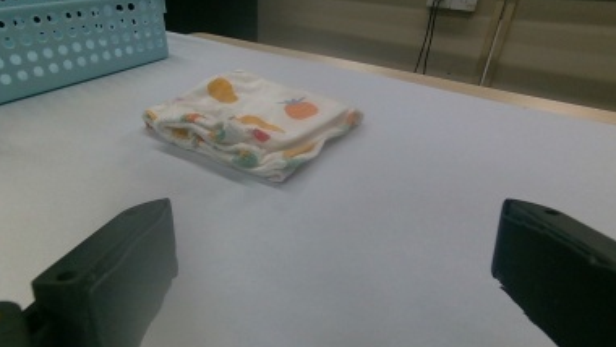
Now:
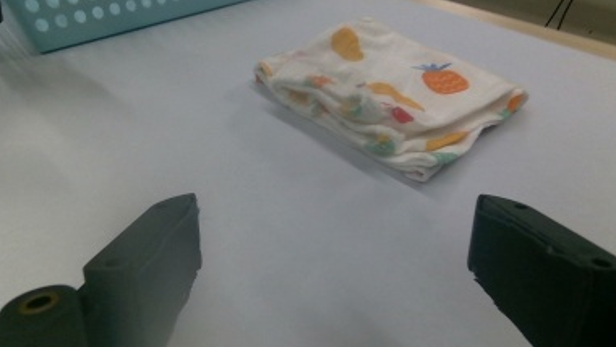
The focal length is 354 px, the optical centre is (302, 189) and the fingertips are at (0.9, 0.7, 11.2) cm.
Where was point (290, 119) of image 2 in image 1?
[177, 152]
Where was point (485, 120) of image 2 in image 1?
[328, 133]
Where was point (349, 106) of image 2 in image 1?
[215, 131]
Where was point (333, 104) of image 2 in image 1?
[204, 132]
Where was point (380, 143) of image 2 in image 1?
[242, 156]
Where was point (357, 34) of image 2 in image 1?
[230, 82]
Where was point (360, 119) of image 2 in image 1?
[226, 140]
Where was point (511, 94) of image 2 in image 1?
[347, 113]
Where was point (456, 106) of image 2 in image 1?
[307, 125]
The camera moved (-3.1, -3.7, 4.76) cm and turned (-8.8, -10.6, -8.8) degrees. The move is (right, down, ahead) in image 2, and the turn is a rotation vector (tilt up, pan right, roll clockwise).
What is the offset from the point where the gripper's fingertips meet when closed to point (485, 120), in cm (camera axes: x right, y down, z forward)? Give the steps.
Same point in image 1: (328, 133)
Lens distortion: small
With the camera's turn undone = (328, 133) rotated by (8.8, 10.6, 8.8) degrees = (411, 83)
Shift in x = 411 - 485 = -74 px
Pixels from centre = 411 - 302 = 109 px
Depth = (focal length × move right - pixels from centre × move ahead) / shift = (354 × (-3.1) - 109 × 4.76) / (-74) = (-1097.4 - 518.84) / (-74) = -1616.24 / (-74) = 21.8 cm
Right of the camera = (x - centre x) × depth / focal length = (485 - 302) × 21.8 / 354 = 11.3 cm
Down from the camera = (y - centre y) × depth / focal length = (120 - 189) × 21.8 / 354 = -4.2 cm
Offset = (right, down, depth) - fingertips = (11.3, -4.2, 21.8) - (0.9, 0.7, 11.2) = (10.4, -4.9, 10.6) cm
Between the fingers? no
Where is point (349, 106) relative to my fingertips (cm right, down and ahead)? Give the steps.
Same point in image 1: (215, 131)
Lens distortion: small
With the camera's turn undone = (215, 131) rotated by (8.8, 10.6, 8.8) degrees = (294, 68)
Shift in x = 294 - 349 = -55 px
Pixels from centre = 294 - 302 = -8 px
Depth = (focal length × move right - pixels from centre × move ahead) / shift = (354 × (-3.1) - (-8) × 4.76) / (-55) = (-1097.4 - (-38.08)) / (-55) = -1059.32 / (-55) = 19.3 cm
Right of the camera = (x - centre x) × depth / focal length = (349 - 302) × 19.3 / 354 = 2.6 cm
Down from the camera = (y - centre y) × depth / focal length = (106 - 189) × 19.3 / 354 = -4.5 cm
Offset = (right, down, depth) - fingertips = (2.6, -4.5, 19.3) - (0.9, 0.7, 11.2) = (1.7, -5.2, 8.1) cm
Between the fingers? no
